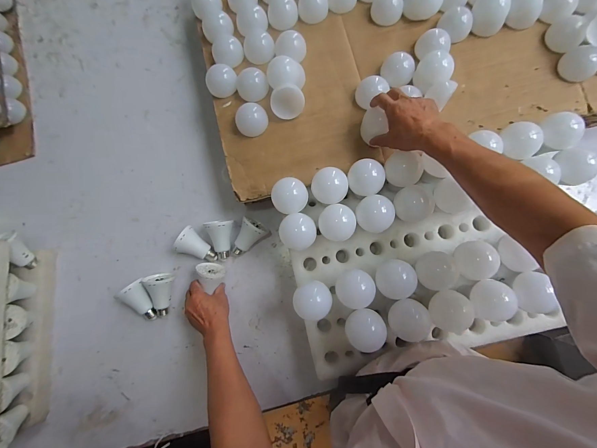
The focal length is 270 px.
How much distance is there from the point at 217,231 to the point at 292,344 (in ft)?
0.965

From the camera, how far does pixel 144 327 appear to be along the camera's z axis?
59.4 cm

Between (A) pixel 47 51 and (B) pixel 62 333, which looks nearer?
(B) pixel 62 333

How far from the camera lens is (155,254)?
63.9 cm

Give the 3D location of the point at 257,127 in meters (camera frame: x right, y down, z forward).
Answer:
(-0.083, -0.196, 0.551)

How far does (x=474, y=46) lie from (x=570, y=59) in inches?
6.97

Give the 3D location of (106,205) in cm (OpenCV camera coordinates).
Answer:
(-45.9, -4.4, 64.8)

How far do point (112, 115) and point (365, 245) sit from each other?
2.277 feet

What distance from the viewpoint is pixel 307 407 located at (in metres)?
1.258

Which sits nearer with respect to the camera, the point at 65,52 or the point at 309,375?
the point at 309,375

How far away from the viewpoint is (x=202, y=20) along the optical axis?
590 millimetres

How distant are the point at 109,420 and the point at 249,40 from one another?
862 millimetres

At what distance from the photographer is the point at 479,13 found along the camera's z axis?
21.46 inches

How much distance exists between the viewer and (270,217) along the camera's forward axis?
2.094 ft

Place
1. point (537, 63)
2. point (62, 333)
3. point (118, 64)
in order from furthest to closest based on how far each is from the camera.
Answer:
point (118, 64) → point (62, 333) → point (537, 63)

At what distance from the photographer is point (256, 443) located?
0.360 meters

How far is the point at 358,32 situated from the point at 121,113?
0.597m

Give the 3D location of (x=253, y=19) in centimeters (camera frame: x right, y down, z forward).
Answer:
(-9.7, -43.7, 57.8)

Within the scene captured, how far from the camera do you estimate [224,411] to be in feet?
1.258

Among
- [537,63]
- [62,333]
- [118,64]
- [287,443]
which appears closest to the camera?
[537,63]

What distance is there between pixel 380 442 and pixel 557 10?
0.838 m

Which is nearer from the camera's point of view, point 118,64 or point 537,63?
point 537,63

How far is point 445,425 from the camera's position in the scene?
24.2 centimetres
